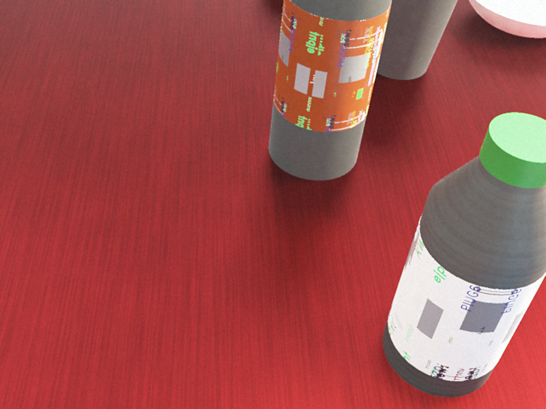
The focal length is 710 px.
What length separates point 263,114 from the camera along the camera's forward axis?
50.2 cm

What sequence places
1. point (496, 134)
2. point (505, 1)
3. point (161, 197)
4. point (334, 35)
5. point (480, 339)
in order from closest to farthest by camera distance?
point (496, 134) < point (480, 339) < point (334, 35) < point (161, 197) < point (505, 1)

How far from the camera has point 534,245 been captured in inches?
11.09

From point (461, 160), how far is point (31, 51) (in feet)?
1.06

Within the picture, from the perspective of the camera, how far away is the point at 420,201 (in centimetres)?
45.1

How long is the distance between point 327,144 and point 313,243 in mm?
64

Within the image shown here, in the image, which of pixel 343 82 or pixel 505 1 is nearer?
pixel 343 82

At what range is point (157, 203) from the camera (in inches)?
16.93

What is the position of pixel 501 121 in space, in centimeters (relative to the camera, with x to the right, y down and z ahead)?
(9.0, -3.2, 27.8)

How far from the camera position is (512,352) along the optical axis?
1.226 ft

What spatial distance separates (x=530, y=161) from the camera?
0.26m

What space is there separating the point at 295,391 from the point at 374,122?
0.23 m

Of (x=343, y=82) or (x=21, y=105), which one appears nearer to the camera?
(x=343, y=82)

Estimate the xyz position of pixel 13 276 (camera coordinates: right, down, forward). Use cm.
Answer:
(-13.9, 3.9, 38.2)

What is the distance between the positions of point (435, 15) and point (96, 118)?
0.25 meters

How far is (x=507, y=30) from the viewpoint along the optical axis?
1.946ft

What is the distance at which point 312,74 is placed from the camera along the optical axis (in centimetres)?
40.3
